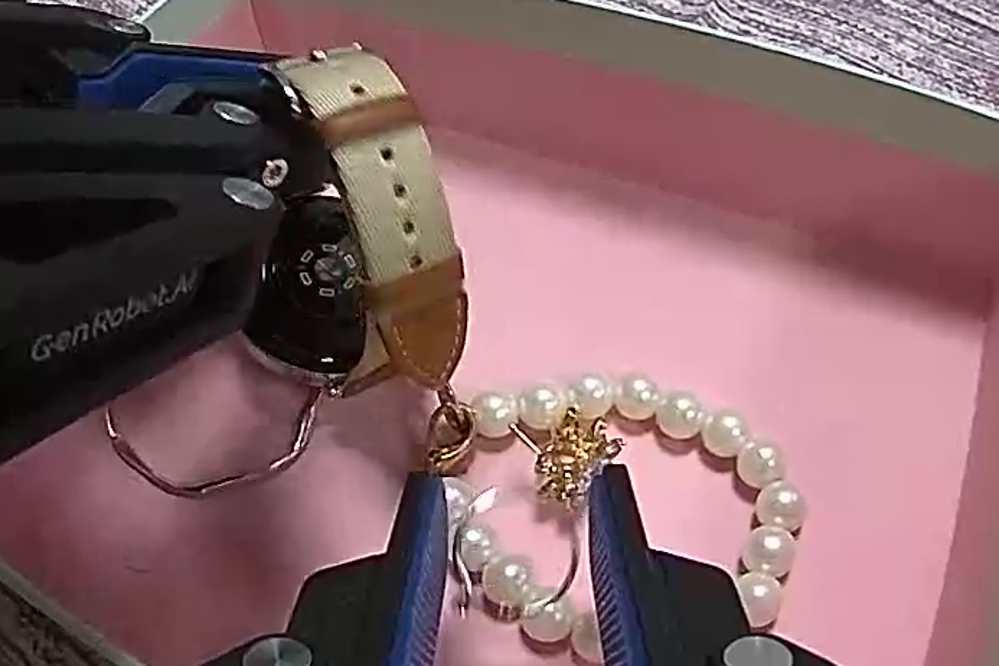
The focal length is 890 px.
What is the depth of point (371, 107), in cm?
13.4
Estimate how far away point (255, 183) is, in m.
0.11
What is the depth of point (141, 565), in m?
0.15
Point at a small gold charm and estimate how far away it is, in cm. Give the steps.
Location: (583, 443)
Opposite edges: (548, 500), (600, 419)
Size in pixels = √((600 - 548)² + (500 - 419)²) = 96 px
Real size ≈ 1.8 cm
Distance from the camera = focal length · real size / size in pixels = 890 · 1.8 / 96 = 16.7 cm
